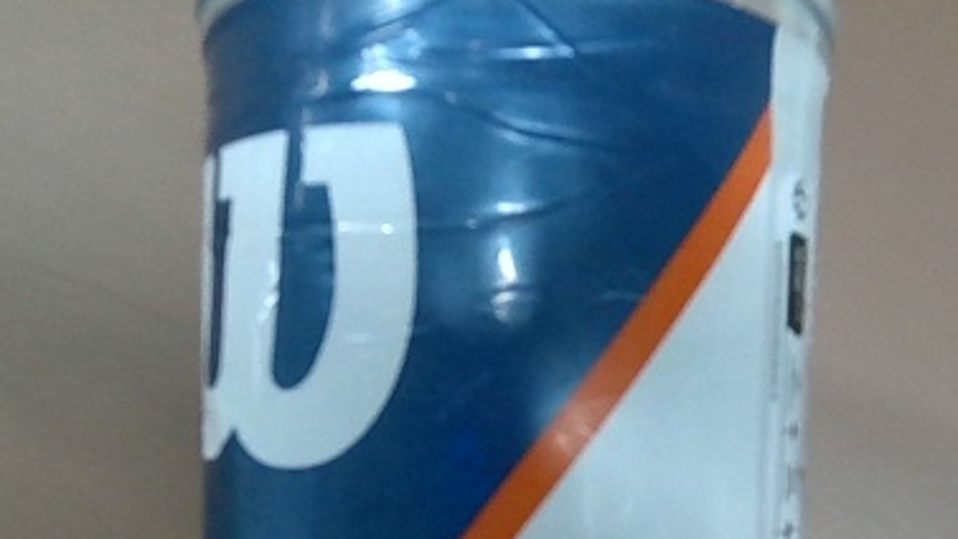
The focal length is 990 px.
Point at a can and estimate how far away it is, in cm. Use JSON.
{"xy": [514, 128], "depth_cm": 8.6}
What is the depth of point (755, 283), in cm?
9.3
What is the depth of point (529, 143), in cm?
8.6
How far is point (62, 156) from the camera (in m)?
0.227
